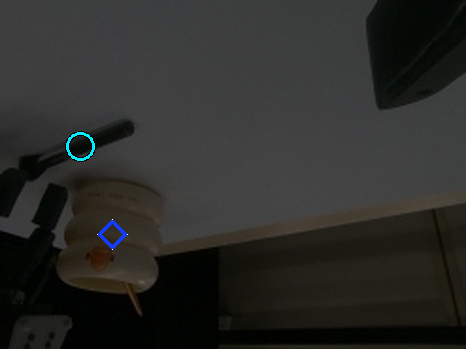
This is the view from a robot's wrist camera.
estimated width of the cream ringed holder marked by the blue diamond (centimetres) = 10
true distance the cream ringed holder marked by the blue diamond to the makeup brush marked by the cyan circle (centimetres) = 10
